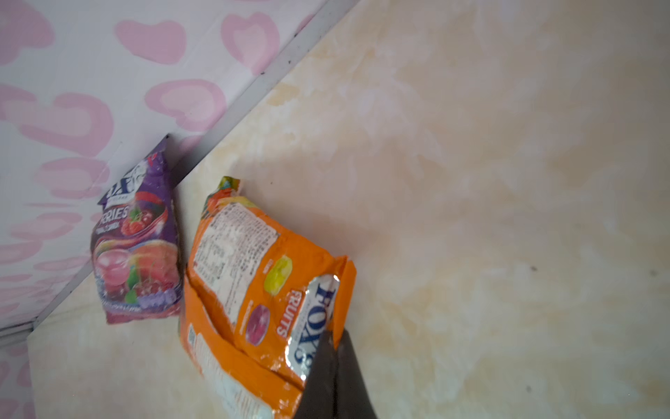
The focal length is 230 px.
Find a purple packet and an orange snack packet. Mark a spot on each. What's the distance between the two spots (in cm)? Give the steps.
Purple packet: pixel (133, 239), depth ≈ 20.9 cm
Orange snack packet: pixel (273, 287), depth ≈ 11.3 cm
Offset in the image plane ≈ 14.9 cm
Depth offset = 20.9 - 11.3 = 9.6 cm
Total distance = sqrt(offset in the image plane^2 + depth offset^2) = sqrt(14.9^2 + 9.6^2) = 17.7 cm
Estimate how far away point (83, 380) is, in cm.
35.9
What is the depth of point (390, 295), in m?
0.134
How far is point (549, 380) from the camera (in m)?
0.101
